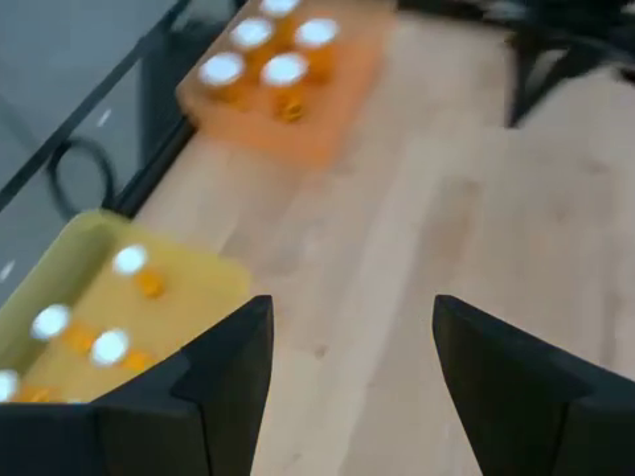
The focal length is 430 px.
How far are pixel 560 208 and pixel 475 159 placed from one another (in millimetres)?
105

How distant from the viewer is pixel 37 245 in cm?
142.5

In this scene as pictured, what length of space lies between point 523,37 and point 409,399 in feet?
1.03

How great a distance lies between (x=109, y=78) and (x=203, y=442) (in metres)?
2.12

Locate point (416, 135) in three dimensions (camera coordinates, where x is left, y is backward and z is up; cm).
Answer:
(-11.9, -52.0, 12.4)

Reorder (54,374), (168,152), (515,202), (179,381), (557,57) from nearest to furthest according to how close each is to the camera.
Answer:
(179,381) < (557,57) < (54,374) < (515,202) < (168,152)

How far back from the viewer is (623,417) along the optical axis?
4.9 centimetres

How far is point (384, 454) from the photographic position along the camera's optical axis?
0.35 meters

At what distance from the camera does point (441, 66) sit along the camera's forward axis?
0.58 meters

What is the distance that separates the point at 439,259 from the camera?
1.424 feet

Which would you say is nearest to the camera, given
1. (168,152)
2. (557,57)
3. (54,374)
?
(557,57)

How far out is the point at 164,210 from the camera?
477 mm

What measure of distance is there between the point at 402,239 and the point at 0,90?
2105mm

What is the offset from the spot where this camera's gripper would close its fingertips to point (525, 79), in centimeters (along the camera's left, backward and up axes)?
(-15.8, -23.4, 14.7)

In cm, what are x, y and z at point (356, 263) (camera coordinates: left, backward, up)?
(-3.9, -43.5, -2.6)

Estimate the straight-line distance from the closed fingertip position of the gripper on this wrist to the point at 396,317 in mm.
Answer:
307

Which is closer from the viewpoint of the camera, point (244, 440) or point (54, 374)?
point (244, 440)

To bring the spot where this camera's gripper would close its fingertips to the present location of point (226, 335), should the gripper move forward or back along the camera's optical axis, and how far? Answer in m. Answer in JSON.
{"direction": "back", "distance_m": 0.027}

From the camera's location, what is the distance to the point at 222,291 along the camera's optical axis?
42.4 cm

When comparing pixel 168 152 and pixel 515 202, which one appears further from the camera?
pixel 168 152

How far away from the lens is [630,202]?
0.46 m

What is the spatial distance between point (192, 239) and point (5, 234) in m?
1.36

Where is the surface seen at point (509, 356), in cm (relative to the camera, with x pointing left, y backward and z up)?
(-3.3, -7.2, -2.0)

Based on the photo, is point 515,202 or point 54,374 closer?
point 54,374

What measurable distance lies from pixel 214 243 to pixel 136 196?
0.11 meters

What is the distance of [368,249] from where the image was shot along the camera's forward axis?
44.3cm

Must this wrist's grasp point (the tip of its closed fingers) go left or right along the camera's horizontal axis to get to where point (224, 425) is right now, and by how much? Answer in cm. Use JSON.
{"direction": "left", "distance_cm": 2.5}
